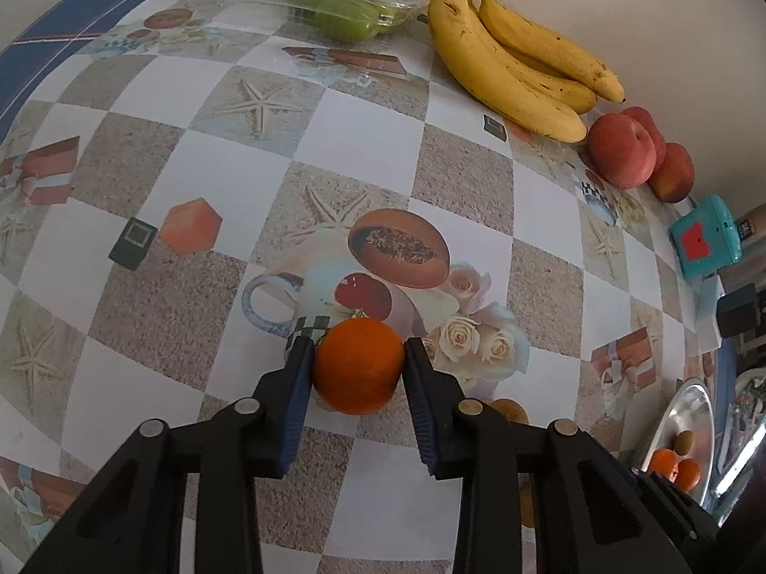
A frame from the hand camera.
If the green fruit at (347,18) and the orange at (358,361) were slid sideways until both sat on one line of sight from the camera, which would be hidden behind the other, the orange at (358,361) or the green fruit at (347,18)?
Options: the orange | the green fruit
the green fruit
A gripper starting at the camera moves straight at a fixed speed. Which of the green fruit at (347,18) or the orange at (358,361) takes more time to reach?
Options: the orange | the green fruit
the green fruit
